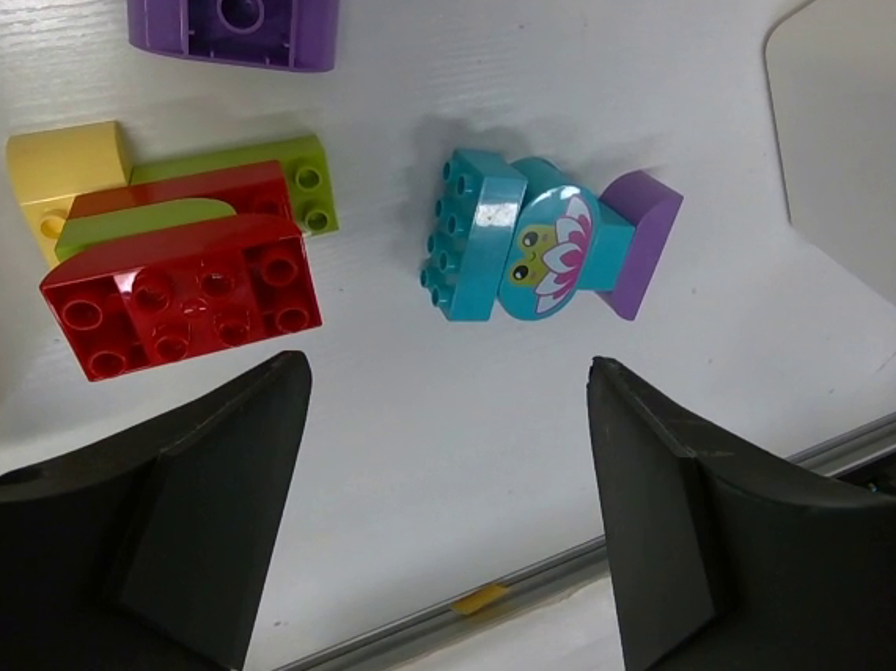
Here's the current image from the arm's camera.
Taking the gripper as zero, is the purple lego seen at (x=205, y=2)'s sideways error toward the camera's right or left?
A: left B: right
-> A: left
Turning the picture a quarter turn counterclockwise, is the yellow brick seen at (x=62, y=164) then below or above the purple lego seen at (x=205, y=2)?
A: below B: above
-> A: below
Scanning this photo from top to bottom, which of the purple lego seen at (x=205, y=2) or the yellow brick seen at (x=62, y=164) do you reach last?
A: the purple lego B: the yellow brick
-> B: the yellow brick
